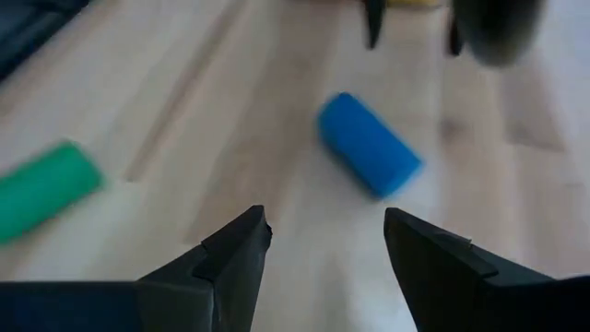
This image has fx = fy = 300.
Question: From this camera angle, which side of the green cylinder @ (x=50, y=181) should you search to find the blue block @ (x=355, y=134): left or right?
[A] left [B] right
Answer: B

Question: Consider two statements: the green cylinder @ (x=50, y=181) is to the right of the blue block @ (x=355, y=134), and the green cylinder @ (x=50, y=181) is to the left of the blue block @ (x=355, y=134). Which statement holds, the first claim or the second claim?
[A] the second claim [B] the first claim
Answer: A

